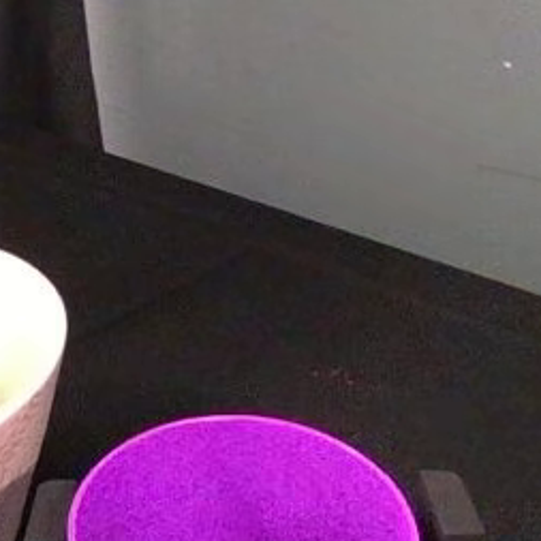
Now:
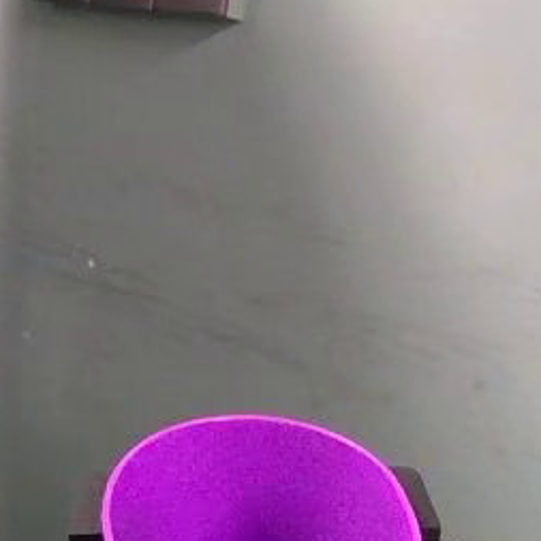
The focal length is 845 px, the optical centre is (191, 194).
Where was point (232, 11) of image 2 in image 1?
out of view
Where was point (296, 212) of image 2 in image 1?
out of view
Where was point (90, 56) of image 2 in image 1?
out of view
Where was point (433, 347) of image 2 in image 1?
out of view
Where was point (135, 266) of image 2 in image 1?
out of view
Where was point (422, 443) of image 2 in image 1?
out of view
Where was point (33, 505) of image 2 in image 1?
[178, 170]
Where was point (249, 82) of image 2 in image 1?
out of view
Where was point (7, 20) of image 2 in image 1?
out of view
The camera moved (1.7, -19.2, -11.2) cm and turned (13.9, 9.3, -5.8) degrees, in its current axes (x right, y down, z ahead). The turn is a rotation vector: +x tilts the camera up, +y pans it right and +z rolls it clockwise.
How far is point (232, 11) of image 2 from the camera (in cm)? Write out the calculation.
Match in image 1: out of view, so can't triangulate
Depth by eye ~ 84.6 cm
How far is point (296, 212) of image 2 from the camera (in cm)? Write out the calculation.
Match in image 1: out of view, so can't triangulate
Depth by eye ~ 83.2 cm
